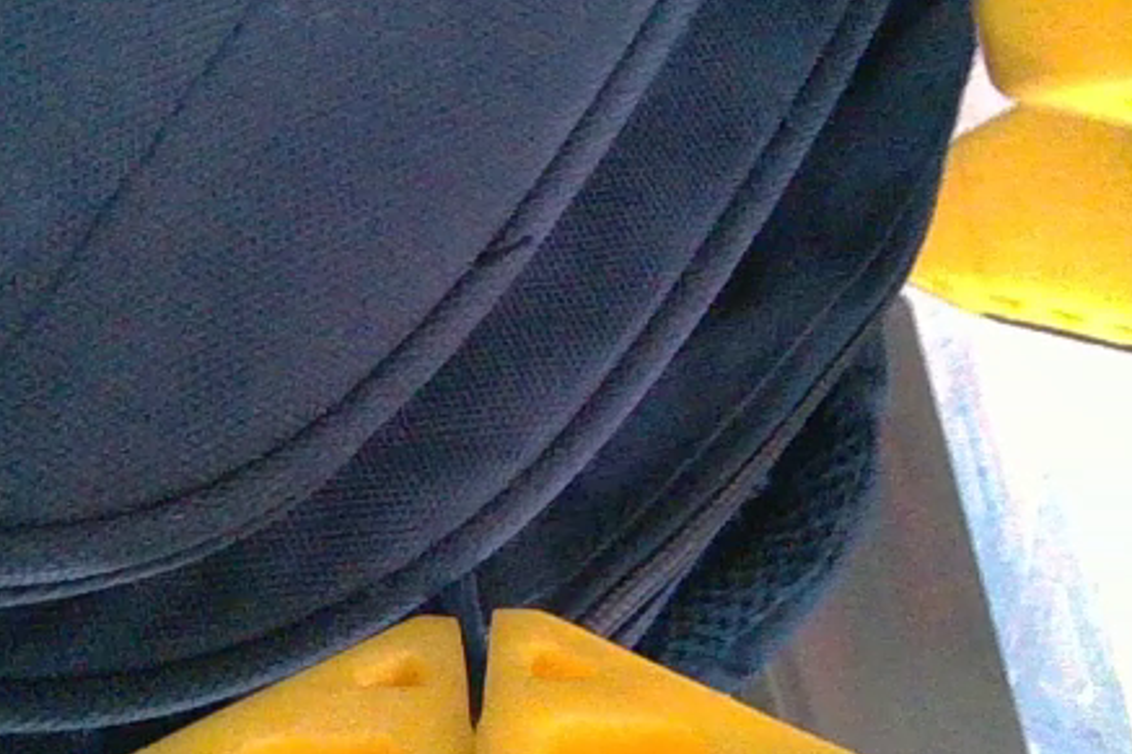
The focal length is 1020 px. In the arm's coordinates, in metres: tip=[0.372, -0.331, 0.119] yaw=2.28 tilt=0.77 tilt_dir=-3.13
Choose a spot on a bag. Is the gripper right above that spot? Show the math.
Bag: at (291, 161)
Spot straight below the gripper: (194, 556)
Error right in the image ~ -0.018 m (measured in the arm's xy plane; from this camera angle, the point appears right of the landing spot)
Error up in the image ~ 0.045 m
Image right, in the arm's axes = (cos(yaw), sin(yaw)) = (cos(2.28), sin(2.28)) = (-0.651, 0.759)
Image up, in the arm's axes = (-sin(yaw), cos(yaw)) = (-0.759, -0.651)
Move = error right * image right + error up * image up = -0.018 * (-0.651, 0.759) + 0.045 * (-0.759, -0.651) = (-0.022, -0.043) m
New position = tip + move = (0.372, -0.331) + (-0.022, -0.043) = (0.350, -0.374) m
Length of the move = sqrt((-0.022)**2 + (-0.043)**2) = 0.048 m
Lined up (within 0.02 m)? 0.048 >= 0.02, so no
